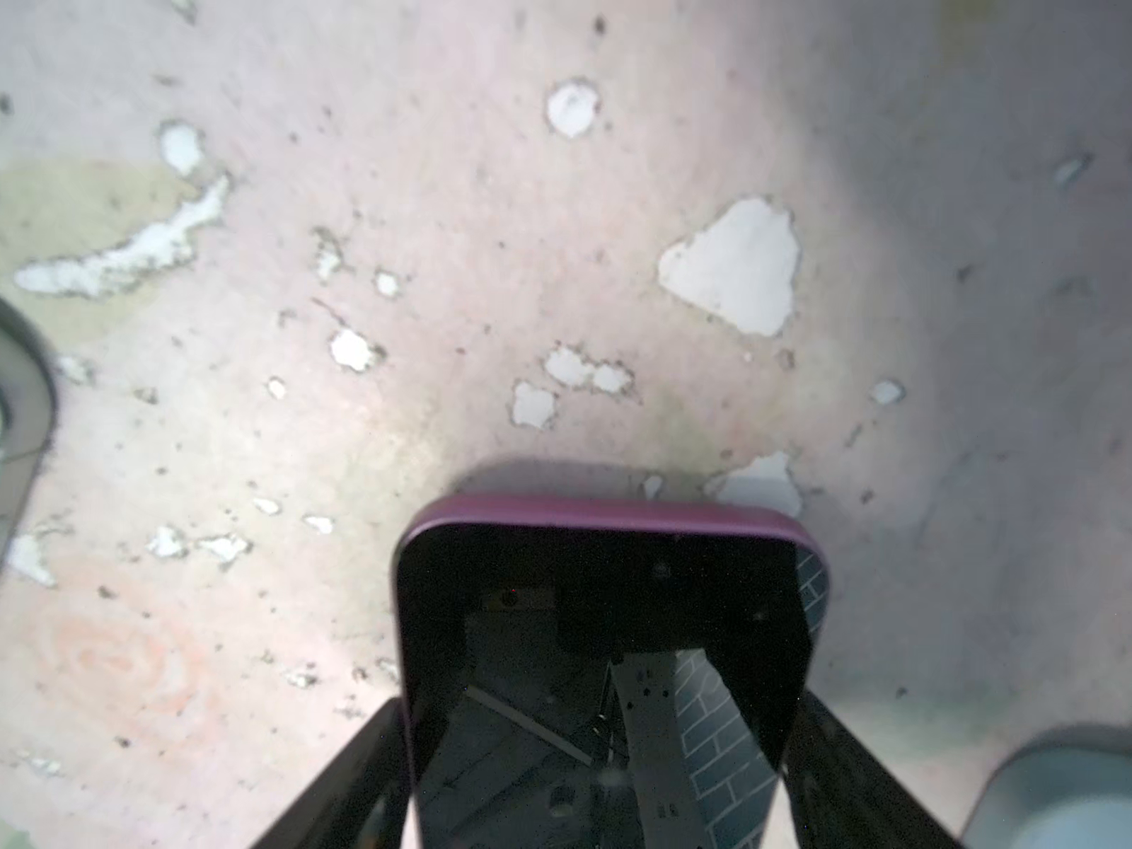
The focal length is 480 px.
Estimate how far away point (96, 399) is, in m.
0.08
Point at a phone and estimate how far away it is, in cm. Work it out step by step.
Pixel: (609, 632)
Edge pixels: (402, 672), (805, 672)
Size in the image = 805 - 402 = 403 px
True size ≈ 7.1 cm
Distance from the camera = focal length · true size / size in the image = 480 · 7.1 / 403 = 8.5 cm
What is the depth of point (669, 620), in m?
0.08
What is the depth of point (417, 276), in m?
0.07
